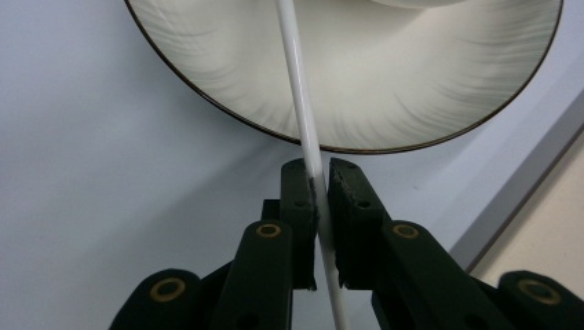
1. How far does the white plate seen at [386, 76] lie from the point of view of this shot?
13.8 centimetres
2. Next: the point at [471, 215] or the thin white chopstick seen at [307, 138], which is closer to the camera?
The thin white chopstick seen at [307, 138]
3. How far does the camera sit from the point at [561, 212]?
14.1 centimetres
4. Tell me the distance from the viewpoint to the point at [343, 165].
9.9 centimetres
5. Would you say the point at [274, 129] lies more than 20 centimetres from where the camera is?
No
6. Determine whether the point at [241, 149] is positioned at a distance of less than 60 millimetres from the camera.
No
